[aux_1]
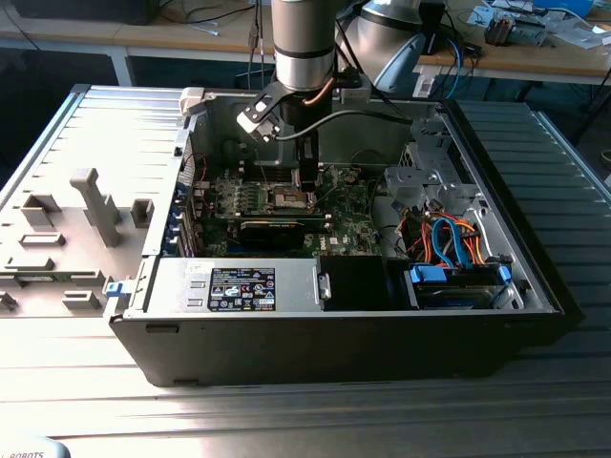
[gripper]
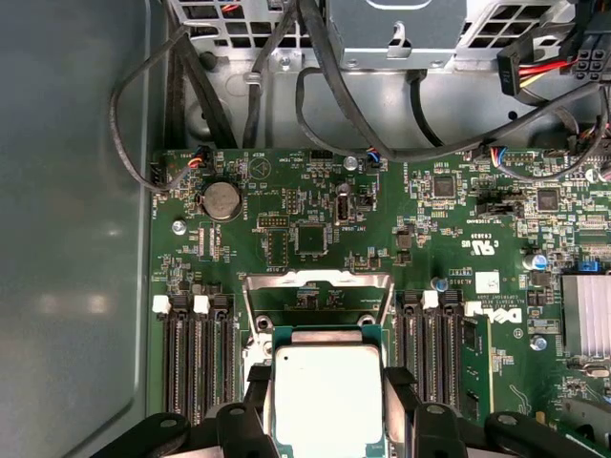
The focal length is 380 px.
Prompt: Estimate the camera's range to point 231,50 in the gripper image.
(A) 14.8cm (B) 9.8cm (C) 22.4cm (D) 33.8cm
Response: (C)

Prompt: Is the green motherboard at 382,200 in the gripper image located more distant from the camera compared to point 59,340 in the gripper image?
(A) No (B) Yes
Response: (B)

